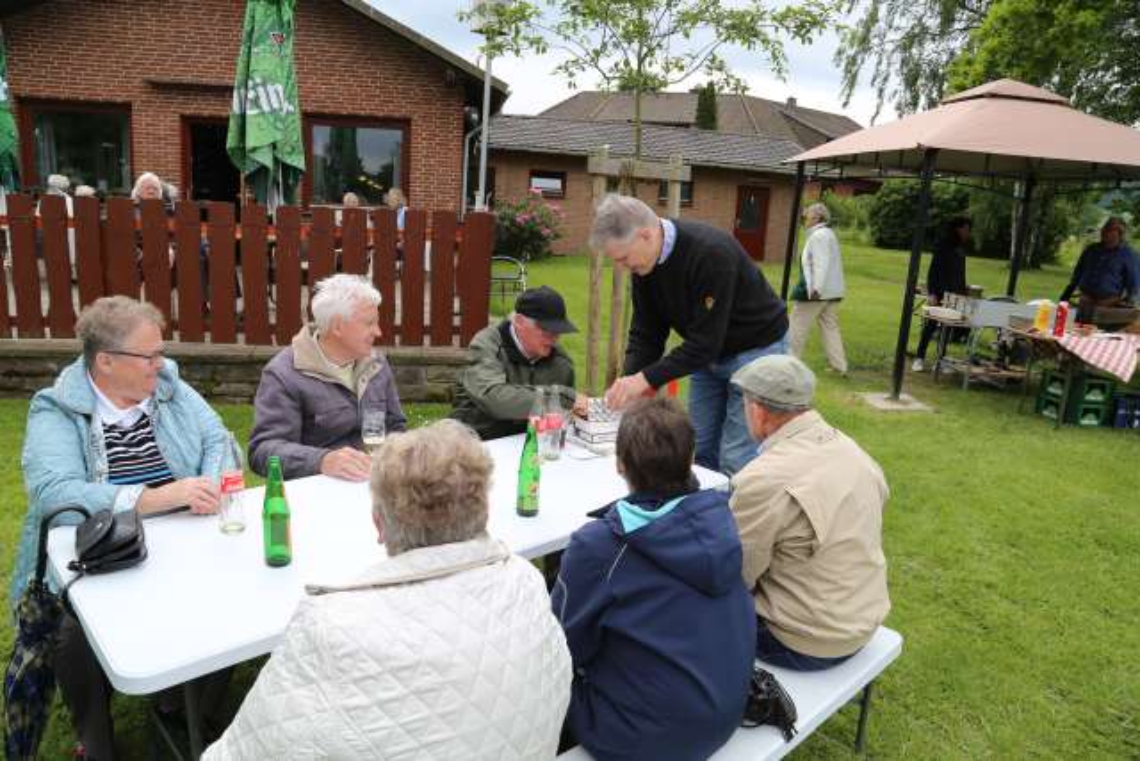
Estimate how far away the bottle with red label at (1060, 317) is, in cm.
712.1
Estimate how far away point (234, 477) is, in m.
2.320
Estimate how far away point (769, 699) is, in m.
2.172
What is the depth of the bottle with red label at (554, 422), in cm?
319.1
